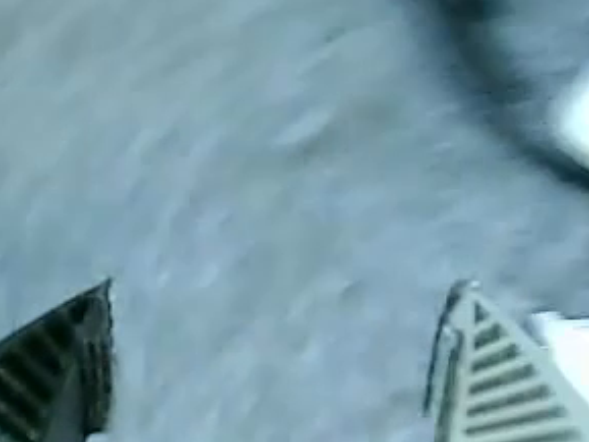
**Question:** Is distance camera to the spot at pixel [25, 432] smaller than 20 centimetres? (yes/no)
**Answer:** yes

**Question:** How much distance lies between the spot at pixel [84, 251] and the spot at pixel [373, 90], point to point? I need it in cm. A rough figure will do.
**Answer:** 8 centimetres

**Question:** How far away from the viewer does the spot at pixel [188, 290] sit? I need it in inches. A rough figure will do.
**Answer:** 9 inches

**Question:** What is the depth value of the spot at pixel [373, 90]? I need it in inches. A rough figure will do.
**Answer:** 8 inches

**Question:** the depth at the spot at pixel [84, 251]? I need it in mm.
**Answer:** 221 millimetres

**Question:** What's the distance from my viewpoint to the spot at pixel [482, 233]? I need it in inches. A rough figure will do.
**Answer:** 8 inches

